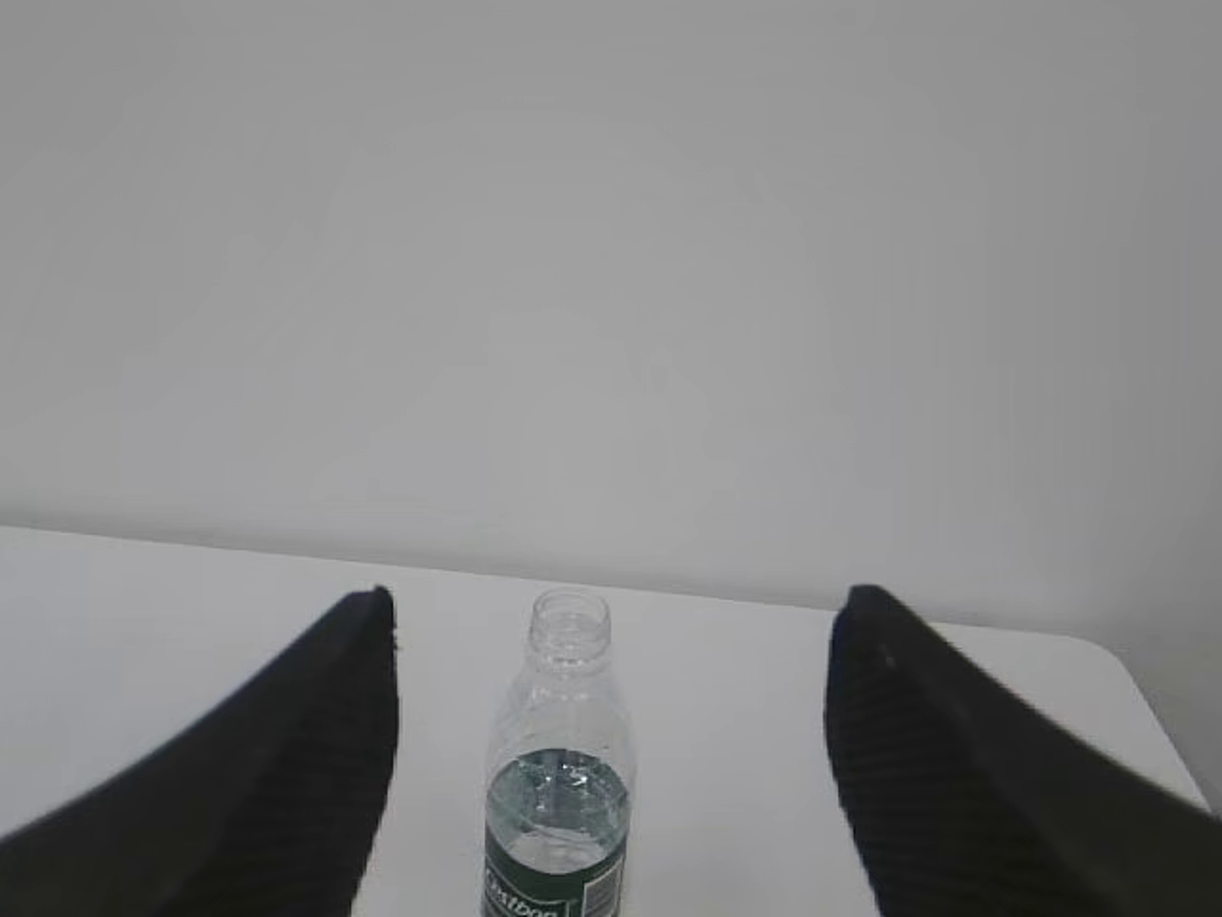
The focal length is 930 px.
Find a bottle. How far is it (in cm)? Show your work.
Position in the image: (558, 765)
Endpoints: (489, 750), (634, 759)
Span in pixels = sqrt((634 - 489)^2 + (759 - 750)^2) = 145 px
True span: about 5.4 cm
Depth = focal length * true span / span in pixels = 930 * 5.4 / 145 = 34.6 cm
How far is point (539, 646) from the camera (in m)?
0.32
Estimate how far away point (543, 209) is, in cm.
54.9
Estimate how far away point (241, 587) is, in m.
0.61
